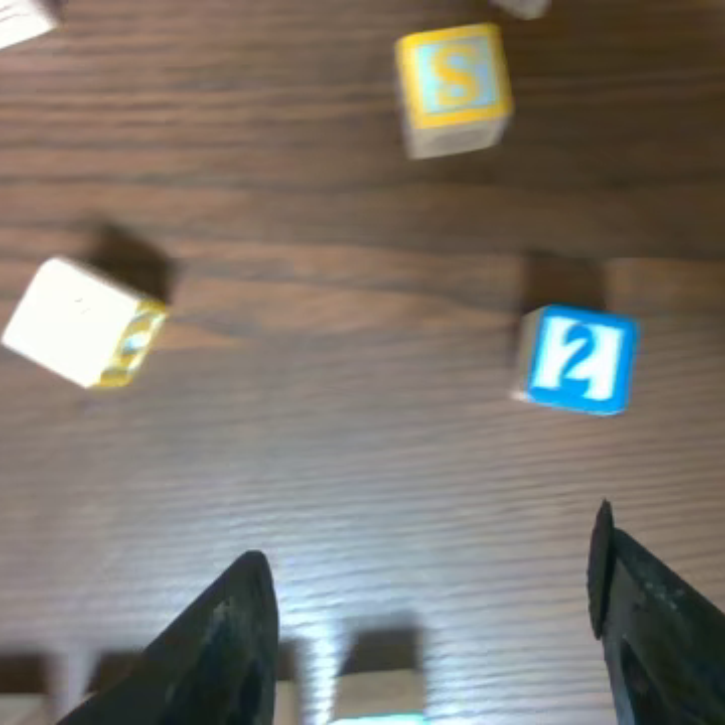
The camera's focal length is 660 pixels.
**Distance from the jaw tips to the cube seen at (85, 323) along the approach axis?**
109 millimeters.

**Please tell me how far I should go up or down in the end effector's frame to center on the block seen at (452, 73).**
68 millimeters up.

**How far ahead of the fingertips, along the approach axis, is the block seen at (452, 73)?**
149 millimeters.

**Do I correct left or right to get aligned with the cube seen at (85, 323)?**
Left.

